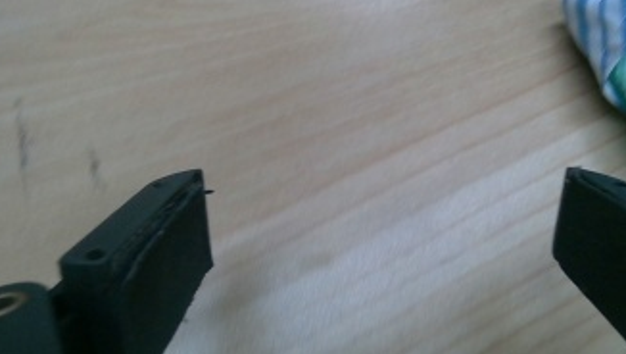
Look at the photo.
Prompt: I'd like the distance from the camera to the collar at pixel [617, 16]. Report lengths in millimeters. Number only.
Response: 135

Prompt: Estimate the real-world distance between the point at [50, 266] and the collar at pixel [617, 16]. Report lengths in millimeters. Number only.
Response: 198

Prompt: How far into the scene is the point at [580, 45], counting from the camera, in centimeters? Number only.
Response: 14.8

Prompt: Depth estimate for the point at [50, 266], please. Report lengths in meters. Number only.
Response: 0.126

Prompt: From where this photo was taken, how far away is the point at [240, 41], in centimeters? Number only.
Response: 16.3

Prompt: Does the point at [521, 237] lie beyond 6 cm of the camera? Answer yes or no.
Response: yes

